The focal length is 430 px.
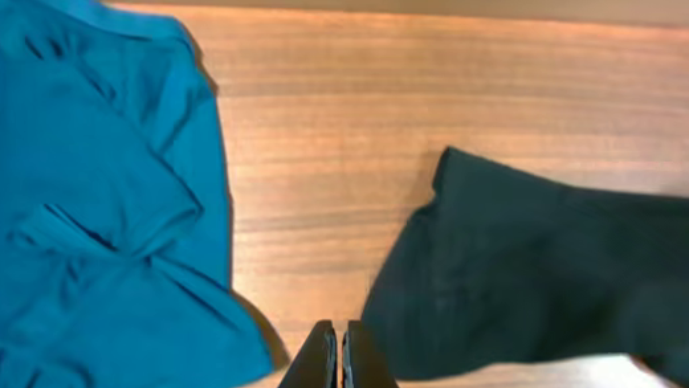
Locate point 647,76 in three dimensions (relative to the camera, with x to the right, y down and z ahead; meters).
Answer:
(0.346, -0.135, 0.484)

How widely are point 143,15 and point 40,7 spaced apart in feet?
0.30

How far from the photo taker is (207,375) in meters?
0.36

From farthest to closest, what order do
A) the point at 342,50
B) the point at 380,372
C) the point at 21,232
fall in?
the point at 342,50
the point at 21,232
the point at 380,372

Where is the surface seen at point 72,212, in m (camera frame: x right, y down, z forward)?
(-0.237, 0.016, 0.371)

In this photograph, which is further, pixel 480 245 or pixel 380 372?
pixel 480 245

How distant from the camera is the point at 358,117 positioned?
44.3cm

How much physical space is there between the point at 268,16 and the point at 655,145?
0.44 m

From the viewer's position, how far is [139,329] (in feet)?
1.21

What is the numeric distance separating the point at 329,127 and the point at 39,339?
1.029 ft

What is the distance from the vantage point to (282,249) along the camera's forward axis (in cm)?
40.8

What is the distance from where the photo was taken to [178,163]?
1.341 feet

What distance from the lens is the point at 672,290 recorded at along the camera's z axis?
1.292 feet

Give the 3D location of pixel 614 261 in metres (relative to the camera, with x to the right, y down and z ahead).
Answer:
(0.258, 0.064, 0.409)

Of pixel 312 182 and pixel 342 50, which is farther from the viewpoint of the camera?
pixel 342 50

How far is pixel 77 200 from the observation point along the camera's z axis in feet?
1.23

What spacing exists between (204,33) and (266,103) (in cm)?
10.3

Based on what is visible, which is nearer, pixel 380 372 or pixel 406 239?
pixel 380 372

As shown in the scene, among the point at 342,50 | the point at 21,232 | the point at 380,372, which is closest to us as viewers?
the point at 380,372

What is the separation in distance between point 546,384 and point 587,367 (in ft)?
0.15

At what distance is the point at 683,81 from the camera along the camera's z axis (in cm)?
48.7

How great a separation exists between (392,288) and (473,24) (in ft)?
1.00

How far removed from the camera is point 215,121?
0.42 m
